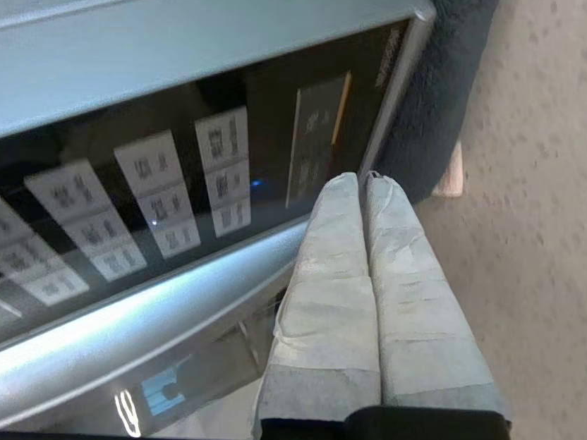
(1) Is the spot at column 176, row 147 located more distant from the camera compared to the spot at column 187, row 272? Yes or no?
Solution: no
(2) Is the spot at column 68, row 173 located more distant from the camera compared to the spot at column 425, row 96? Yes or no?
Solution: no
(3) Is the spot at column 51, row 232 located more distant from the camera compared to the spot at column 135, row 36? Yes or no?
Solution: yes
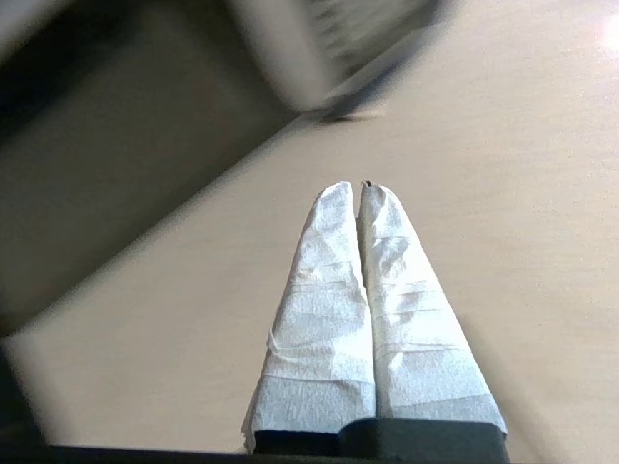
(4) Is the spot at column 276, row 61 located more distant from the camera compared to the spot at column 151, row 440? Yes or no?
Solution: no
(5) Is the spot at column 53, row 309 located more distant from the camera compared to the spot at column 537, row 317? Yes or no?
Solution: yes
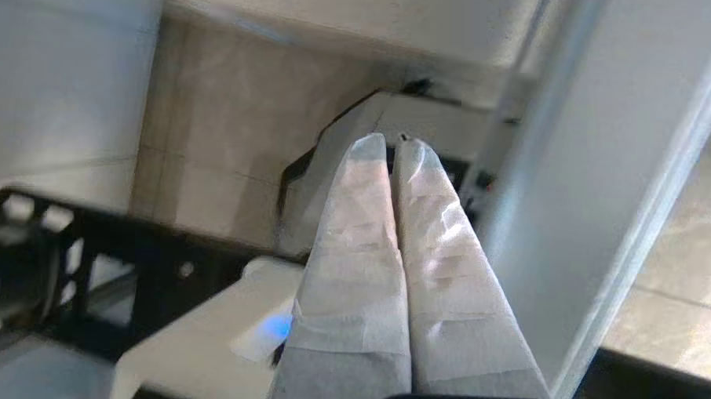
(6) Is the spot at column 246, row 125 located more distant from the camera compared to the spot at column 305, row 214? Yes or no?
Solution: yes
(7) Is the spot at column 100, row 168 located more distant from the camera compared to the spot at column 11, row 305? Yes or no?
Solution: yes
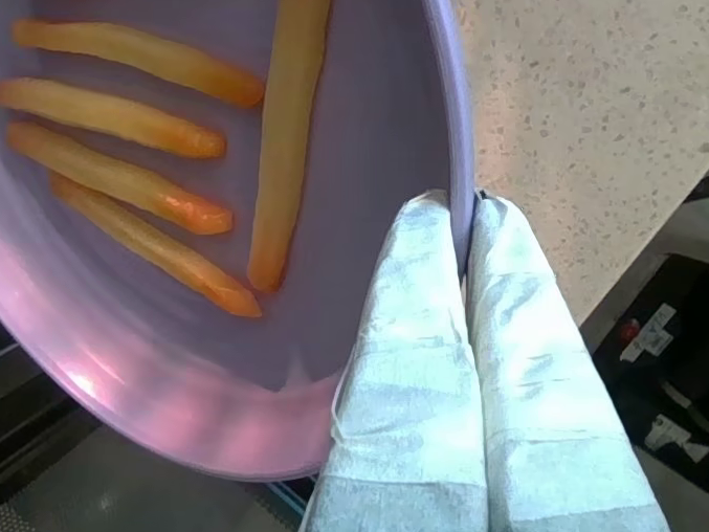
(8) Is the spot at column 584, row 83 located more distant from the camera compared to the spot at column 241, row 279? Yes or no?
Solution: yes
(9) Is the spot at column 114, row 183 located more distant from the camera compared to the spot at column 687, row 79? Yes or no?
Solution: no
